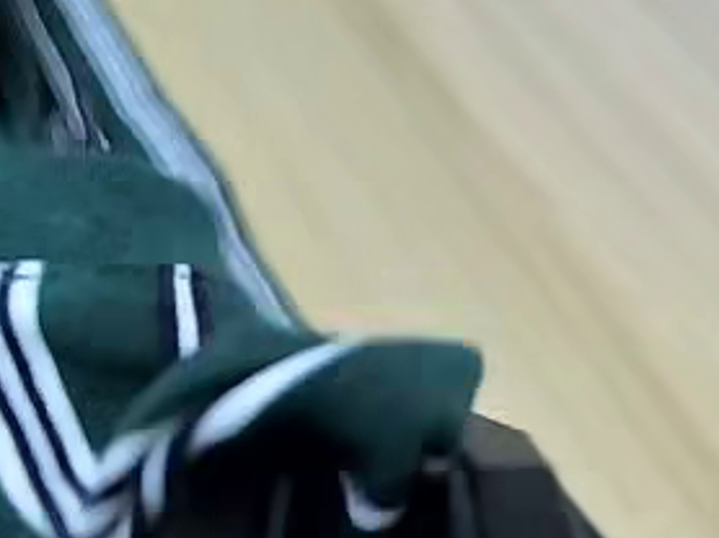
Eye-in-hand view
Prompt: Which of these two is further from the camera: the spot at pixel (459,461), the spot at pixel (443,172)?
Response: The spot at pixel (443,172).

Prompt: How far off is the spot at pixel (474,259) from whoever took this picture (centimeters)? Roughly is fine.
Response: About 26 cm.

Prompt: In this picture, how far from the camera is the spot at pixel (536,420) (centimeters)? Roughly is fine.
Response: About 22 cm.

